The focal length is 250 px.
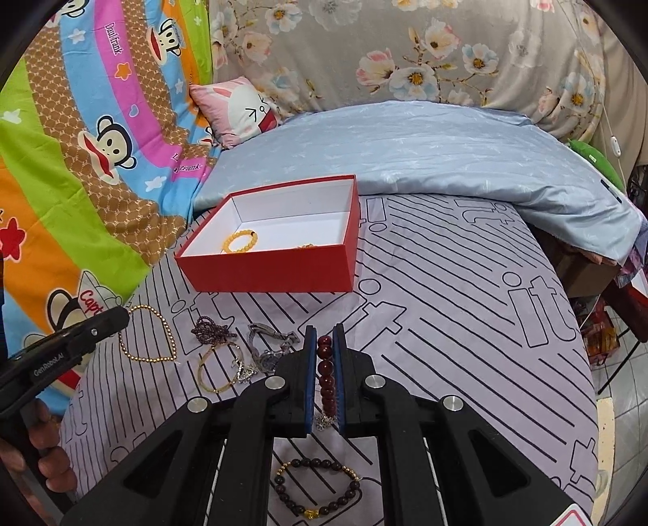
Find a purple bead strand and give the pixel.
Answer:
(211,328)

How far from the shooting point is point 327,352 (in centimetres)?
12.0

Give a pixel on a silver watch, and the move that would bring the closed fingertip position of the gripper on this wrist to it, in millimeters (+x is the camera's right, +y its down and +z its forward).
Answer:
[267, 350], offset (-59, 43, 112)

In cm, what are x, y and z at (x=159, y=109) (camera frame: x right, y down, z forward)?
(-54.4, -53.3, 55.6)

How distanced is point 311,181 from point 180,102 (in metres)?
0.761

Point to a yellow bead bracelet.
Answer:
[239,242]

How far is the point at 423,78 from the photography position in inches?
30.80

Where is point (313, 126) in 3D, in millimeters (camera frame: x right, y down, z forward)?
(-46, -554, 842)

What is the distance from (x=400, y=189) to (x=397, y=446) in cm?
42.3

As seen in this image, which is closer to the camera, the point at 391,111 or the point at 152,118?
the point at 152,118

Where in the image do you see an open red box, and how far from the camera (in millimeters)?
(267, 265), 267 millimeters

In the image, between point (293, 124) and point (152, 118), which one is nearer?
point (152, 118)

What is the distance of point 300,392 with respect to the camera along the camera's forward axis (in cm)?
7.2

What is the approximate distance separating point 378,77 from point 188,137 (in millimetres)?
818

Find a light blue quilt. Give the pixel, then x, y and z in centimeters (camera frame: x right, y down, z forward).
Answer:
(405, 142), at (20.3, -33.0, 55.3)

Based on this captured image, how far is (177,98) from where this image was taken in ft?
2.045

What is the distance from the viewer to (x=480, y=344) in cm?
19.6

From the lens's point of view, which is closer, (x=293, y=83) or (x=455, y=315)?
(x=455, y=315)

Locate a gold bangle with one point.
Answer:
[219,372]

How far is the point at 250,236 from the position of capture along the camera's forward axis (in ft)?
1.336

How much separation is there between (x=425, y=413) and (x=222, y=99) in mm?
1118

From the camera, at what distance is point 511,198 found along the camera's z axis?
351mm

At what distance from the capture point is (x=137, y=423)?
18.7 cm
